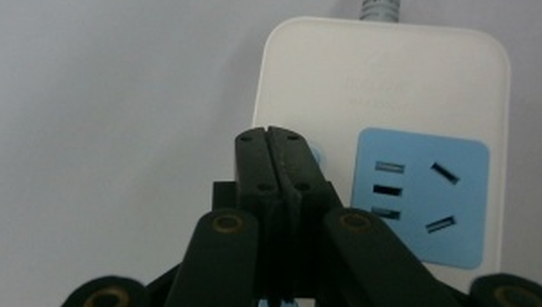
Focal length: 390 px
What's the camera depth reading for pixel x=221, y=72 (centimetres)?
Answer: Close to 15.2 cm.
Can you tell me whether pixel x=51, y=182 or pixel x=451, y=35 is closer to the camera?
Answer: It's pixel x=451, y=35.
Need the closer of pixel x=440, y=216 and pixel x=54, y=167 to the camera.
Answer: That would be pixel x=440, y=216.
Is it more than 30 cm from the camera to pixel x=176, y=162?
Answer: no
Roughly how far is pixel x=451, y=35 from pixel x=221, y=72 in the actual scene (centimetres)?
Answer: About 8.0 cm, straight-line.
Judging from the image, how far is pixel x=440, y=216 from pixel x=176, y=162 (centimetres)?
Answer: About 9.1 cm.
How far into the scene is pixel x=192, y=146, counting from the camera (centimetres)?
Answer: Roughly 14.9 cm from the viewpoint.
